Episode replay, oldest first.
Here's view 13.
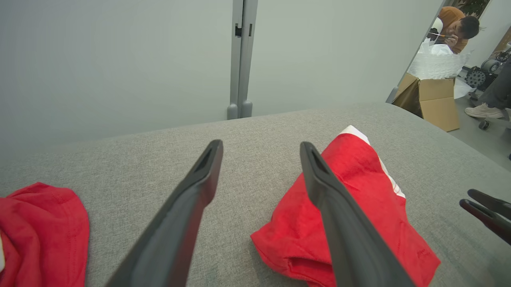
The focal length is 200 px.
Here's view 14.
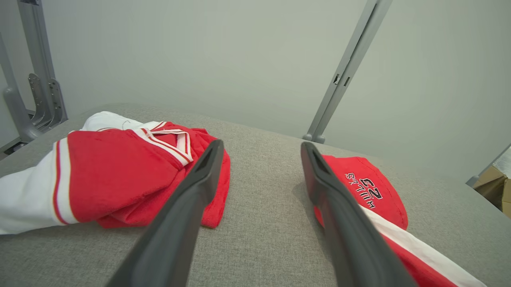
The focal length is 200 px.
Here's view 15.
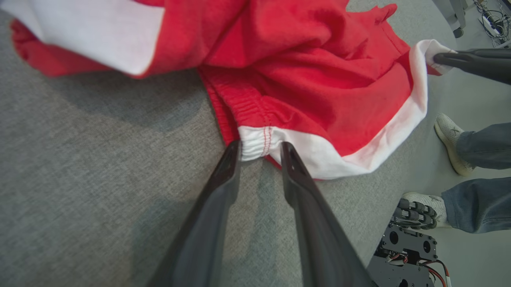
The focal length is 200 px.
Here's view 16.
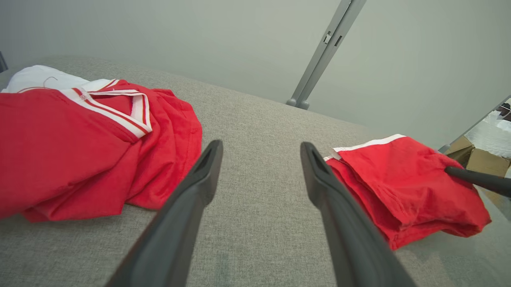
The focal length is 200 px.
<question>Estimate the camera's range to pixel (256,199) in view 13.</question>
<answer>I'd estimate 237 mm.</answer>
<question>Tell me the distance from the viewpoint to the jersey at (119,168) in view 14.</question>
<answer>That's 182 mm.</answer>
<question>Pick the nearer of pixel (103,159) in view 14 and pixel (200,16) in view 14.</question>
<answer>Pixel (103,159) in view 14 is closer to the camera.</answer>
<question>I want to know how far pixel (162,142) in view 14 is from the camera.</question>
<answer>Roughly 247 mm.</answer>
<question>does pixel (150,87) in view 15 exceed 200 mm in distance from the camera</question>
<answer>no</answer>
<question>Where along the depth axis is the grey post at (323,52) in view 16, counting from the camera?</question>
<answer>I'd estimate 616 mm.</answer>
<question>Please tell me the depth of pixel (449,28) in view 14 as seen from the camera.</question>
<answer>549 mm, roughly.</answer>
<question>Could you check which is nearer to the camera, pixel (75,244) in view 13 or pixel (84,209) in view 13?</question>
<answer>That's pixel (75,244) in view 13.</answer>
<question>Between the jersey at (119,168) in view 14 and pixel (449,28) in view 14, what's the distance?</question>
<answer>approx 882 mm</answer>
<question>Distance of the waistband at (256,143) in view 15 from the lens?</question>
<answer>Approximately 109 mm.</answer>
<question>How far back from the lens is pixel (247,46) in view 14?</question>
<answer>563 mm from the camera.</answer>
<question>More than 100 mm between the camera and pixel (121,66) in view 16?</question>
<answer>yes</answer>
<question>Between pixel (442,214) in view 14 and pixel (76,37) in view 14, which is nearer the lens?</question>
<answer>Pixel (442,214) in view 14 is closer.</answer>
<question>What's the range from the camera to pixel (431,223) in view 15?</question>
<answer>That's 382 mm.</answer>
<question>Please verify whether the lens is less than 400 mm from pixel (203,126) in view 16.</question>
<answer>yes</answer>
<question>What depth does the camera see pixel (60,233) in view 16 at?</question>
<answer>Roughly 140 mm.</answer>
